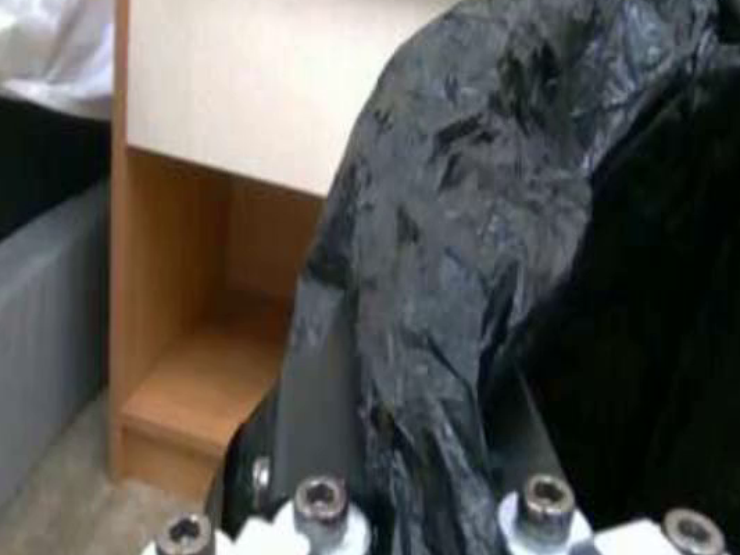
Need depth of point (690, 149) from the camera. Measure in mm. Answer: ~178 mm
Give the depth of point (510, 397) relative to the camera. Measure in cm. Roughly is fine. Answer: ~11 cm
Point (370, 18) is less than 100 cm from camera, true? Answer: Yes
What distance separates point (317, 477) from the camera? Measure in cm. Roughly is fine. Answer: ~10 cm
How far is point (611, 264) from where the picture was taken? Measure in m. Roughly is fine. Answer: ~0.19 m
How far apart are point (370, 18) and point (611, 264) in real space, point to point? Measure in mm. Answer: ~378 mm
